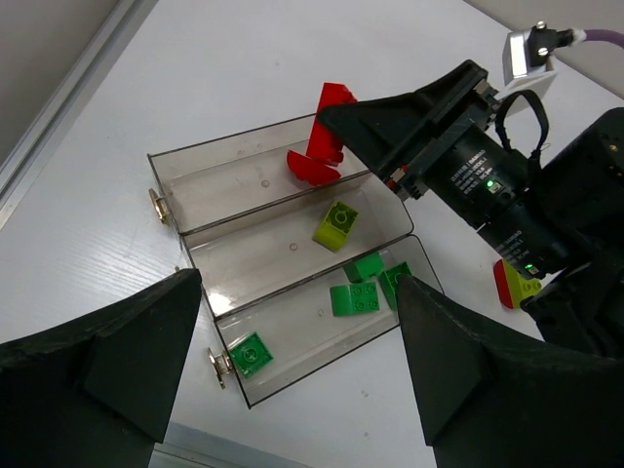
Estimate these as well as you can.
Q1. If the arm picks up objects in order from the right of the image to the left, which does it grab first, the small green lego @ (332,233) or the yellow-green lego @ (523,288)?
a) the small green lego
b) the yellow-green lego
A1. b) the yellow-green lego

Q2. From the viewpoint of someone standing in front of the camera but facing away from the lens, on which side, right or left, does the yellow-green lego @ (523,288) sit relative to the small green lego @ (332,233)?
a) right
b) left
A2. a) right

